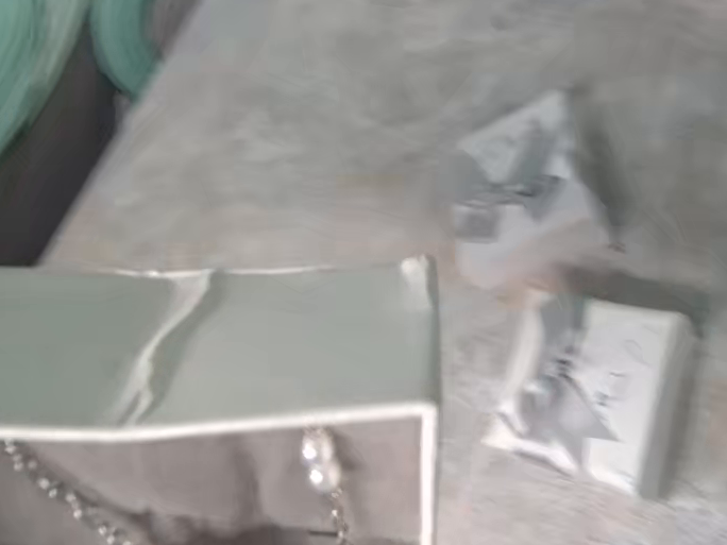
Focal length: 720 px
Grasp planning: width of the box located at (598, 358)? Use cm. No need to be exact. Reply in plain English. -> For the box located at (598, 358), the width is 8 centimetres.
